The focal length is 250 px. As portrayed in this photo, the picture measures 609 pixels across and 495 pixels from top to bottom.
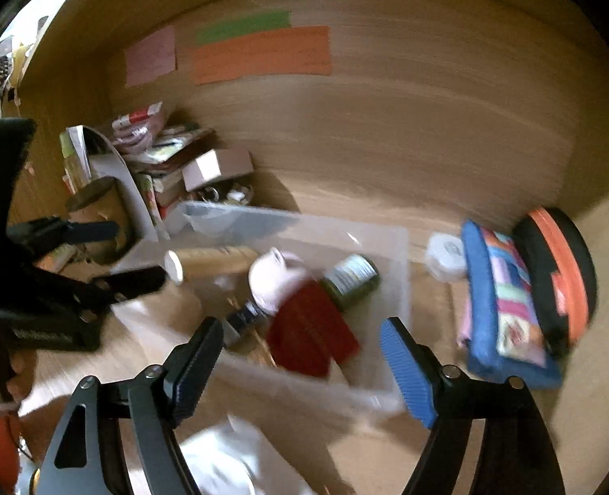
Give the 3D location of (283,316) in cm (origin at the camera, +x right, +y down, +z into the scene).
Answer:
(-1.7, 5.7, 19.8)

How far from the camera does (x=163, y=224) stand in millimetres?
252

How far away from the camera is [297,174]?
0.333 metres

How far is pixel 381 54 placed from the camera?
7.93 inches

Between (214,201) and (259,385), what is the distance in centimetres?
23.8

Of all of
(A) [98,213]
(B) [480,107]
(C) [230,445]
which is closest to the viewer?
(C) [230,445]

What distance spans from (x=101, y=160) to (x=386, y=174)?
16.29 inches

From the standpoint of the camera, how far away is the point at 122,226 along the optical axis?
0.917 feet

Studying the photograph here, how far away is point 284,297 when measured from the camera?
0.707ft

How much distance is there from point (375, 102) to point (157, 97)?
1.169 ft

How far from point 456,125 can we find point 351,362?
27.2 centimetres

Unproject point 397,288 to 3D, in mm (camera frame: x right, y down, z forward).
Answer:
(74, 32, 187)

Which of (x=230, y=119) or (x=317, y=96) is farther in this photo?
(x=230, y=119)

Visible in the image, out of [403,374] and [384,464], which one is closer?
[403,374]

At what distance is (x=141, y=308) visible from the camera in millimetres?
178

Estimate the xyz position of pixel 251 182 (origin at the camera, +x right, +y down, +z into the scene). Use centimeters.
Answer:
(-8.0, -9.9, 36.5)

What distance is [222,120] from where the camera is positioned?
0.318 meters

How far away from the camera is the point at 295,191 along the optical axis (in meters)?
0.350

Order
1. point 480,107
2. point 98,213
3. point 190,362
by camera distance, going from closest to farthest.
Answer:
point 190,362, point 480,107, point 98,213

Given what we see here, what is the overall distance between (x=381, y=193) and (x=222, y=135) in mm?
244

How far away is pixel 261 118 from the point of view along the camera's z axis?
0.982 ft

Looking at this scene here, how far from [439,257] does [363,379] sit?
172mm

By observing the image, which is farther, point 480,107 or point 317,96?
point 317,96
